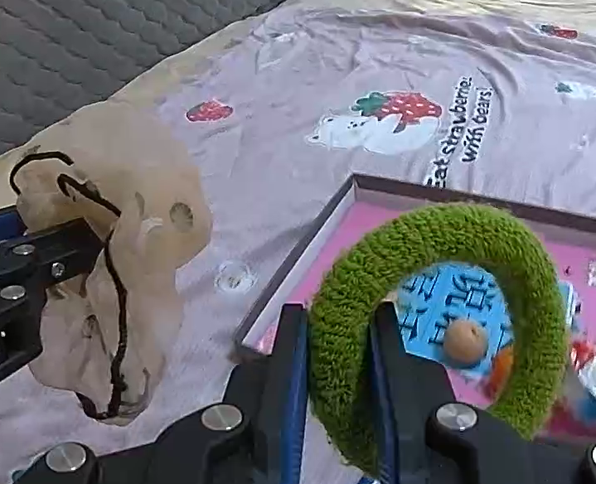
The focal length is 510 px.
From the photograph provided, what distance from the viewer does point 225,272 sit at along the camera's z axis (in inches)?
18.24

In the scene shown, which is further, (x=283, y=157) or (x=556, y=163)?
(x=283, y=157)

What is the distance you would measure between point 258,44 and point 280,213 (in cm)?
48.5

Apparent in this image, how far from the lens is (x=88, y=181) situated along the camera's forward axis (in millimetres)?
150

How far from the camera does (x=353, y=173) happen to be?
509 millimetres

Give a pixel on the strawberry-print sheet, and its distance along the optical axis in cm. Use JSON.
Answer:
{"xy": [511, 98], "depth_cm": 62.6}

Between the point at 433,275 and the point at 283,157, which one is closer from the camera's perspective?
the point at 433,275

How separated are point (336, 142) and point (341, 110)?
7.5 centimetres

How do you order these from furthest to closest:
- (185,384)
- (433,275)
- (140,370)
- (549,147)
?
(549,147), (433,275), (185,384), (140,370)

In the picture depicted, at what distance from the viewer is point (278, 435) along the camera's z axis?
7.5 centimetres

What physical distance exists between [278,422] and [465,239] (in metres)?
0.068

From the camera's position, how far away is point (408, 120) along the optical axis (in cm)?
61.9

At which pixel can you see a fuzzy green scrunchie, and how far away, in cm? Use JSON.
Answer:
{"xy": [428, 247], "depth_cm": 11.9}

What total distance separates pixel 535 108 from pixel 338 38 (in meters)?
0.397

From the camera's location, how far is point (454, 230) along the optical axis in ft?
0.395

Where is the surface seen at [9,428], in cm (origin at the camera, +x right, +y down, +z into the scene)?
(-23.5, 15.6, 34.8)

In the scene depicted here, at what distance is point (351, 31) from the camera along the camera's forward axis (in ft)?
2.858

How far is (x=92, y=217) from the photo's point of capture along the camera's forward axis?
0.154 m

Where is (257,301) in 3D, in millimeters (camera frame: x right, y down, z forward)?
(-32, 47, 399)

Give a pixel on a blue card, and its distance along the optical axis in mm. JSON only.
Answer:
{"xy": [453, 297], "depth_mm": 407}
